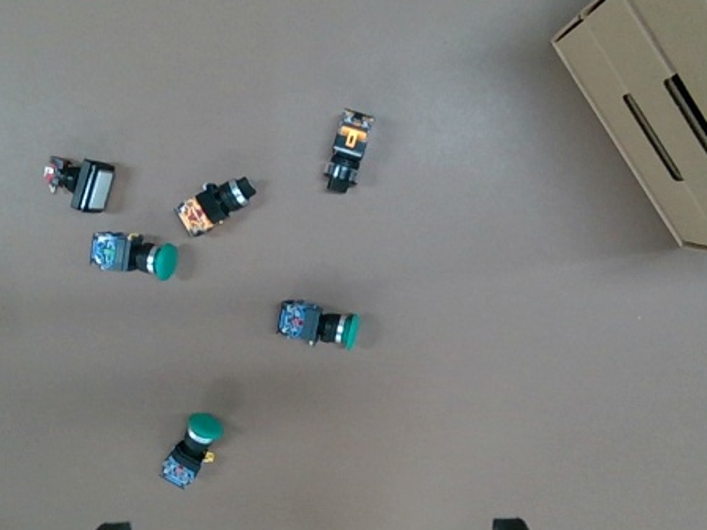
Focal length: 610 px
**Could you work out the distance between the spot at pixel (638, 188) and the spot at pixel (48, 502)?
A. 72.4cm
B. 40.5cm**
A

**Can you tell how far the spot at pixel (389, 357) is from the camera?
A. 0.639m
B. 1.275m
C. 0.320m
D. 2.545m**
A

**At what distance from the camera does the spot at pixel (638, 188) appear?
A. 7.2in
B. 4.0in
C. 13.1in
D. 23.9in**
D

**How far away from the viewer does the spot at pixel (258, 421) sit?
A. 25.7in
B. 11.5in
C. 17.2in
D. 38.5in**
A

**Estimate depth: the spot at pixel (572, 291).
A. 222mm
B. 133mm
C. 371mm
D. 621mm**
D

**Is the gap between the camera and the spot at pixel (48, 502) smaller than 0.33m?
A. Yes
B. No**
B

